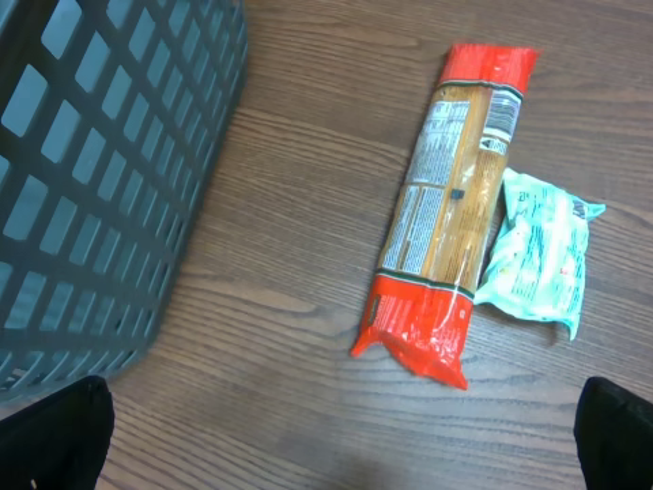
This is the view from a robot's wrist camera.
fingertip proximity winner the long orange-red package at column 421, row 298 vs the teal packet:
the long orange-red package
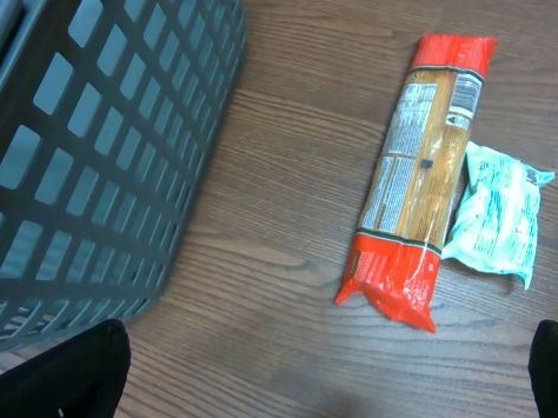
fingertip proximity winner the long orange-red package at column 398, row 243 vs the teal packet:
the long orange-red package
